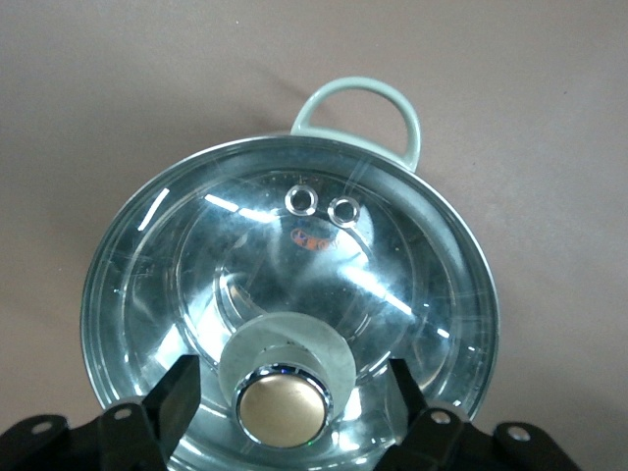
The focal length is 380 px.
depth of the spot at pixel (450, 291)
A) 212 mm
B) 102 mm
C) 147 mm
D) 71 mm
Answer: A)
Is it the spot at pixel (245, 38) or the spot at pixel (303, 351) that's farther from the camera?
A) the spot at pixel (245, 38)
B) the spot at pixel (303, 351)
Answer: A)
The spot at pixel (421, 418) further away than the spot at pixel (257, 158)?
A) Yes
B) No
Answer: B)
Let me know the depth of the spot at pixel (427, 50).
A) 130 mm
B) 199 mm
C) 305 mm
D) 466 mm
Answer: C)
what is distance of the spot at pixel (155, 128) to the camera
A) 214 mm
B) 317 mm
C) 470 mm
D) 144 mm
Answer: B)
